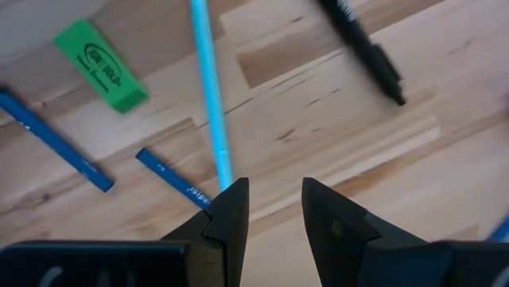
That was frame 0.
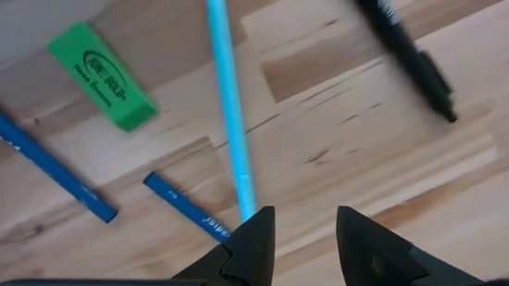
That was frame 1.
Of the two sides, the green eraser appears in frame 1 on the left.
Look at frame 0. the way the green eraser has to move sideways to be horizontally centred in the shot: right.
